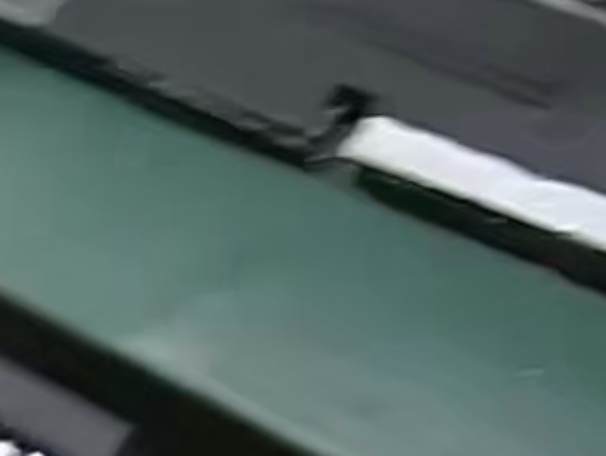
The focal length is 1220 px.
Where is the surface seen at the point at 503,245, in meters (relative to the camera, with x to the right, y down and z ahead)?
(0.077, 0.007, 0.470)

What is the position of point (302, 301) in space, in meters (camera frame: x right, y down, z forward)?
(0.000, 0.028, 0.477)

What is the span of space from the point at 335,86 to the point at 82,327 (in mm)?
138

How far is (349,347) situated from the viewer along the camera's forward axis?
46.1 cm

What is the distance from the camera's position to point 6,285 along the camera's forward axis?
0.508 meters

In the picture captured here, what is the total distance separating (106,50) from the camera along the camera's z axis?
537mm

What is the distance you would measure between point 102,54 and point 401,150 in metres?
0.145

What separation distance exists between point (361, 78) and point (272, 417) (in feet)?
0.463

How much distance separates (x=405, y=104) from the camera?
492 millimetres

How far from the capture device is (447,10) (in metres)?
0.502

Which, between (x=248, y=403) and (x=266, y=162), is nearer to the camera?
(x=248, y=403)

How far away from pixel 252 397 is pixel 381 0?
0.173 meters

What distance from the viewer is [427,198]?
484mm

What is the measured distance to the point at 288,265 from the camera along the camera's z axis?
1.596 ft

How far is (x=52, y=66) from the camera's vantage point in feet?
1.793

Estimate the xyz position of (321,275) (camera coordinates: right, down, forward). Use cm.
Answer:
(0.8, 1.8, 48.1)

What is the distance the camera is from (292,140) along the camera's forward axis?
0.503 meters

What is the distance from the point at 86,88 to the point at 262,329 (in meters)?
0.143

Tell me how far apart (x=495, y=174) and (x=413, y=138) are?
0.036 metres
